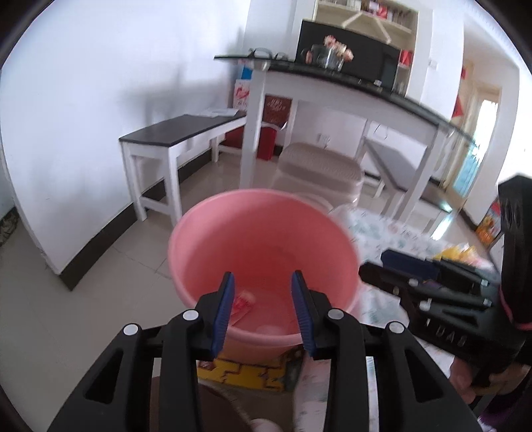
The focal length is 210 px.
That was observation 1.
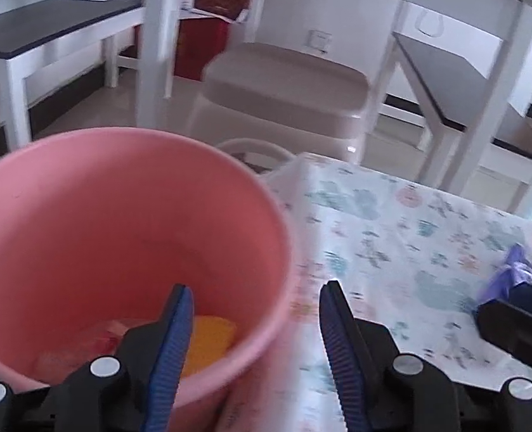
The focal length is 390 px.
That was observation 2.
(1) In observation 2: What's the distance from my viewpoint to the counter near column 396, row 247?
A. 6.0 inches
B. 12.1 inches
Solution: B.
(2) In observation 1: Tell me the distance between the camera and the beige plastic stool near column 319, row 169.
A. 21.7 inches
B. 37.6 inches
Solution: A.
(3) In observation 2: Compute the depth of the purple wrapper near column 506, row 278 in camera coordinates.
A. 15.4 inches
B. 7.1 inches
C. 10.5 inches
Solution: C.
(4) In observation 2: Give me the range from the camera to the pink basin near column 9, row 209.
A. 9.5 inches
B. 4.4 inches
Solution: A.
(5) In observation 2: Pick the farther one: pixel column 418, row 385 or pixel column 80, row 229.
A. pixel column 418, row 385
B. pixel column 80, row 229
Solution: B.
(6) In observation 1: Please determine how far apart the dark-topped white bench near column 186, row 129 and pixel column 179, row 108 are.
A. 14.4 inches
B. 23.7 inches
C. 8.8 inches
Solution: A.
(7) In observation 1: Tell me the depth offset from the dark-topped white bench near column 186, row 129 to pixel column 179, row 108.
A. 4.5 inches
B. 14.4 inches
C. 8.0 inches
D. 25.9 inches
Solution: C.
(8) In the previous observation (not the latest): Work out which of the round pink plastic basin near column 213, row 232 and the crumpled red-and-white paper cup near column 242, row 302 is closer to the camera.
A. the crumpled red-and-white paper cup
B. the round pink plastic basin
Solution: B.
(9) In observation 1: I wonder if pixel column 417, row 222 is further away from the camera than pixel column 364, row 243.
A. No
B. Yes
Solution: B.
